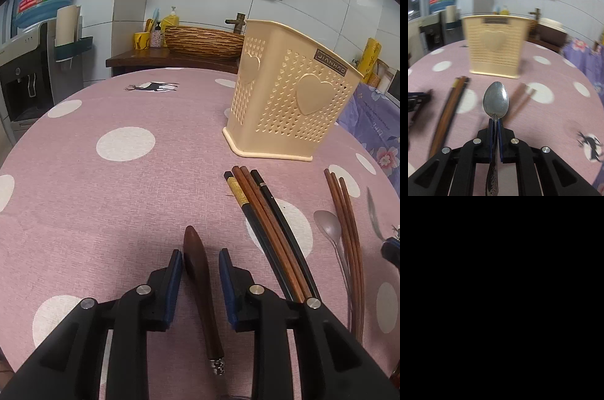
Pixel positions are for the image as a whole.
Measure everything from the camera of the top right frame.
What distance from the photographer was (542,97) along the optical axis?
0.225 meters

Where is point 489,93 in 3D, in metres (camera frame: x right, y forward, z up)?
(-0.022, 0.135, 0.006)

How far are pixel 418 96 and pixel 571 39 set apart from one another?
0.962 metres

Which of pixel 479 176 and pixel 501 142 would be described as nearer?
pixel 501 142

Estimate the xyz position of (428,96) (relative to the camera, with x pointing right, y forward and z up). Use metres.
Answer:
(-0.168, 0.174, 0.003)

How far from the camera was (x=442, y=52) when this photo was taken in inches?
14.58

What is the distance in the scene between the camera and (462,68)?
0.277 m

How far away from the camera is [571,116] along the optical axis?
7.70 inches

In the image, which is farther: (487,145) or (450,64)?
(450,64)

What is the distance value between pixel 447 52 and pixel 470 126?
1.260ft

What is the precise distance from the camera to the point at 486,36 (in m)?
0.182

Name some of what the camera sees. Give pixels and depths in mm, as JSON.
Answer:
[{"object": "metal spoon", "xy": [495, 100], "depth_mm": 133}, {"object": "cream perforated utensil holder", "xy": [495, 50], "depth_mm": 209}]

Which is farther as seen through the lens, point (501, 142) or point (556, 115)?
point (556, 115)

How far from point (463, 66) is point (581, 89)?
0.398 metres

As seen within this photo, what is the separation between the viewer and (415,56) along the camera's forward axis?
663 millimetres

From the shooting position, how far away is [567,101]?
0.739 ft

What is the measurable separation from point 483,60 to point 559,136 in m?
0.237

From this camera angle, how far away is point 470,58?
9.12 inches
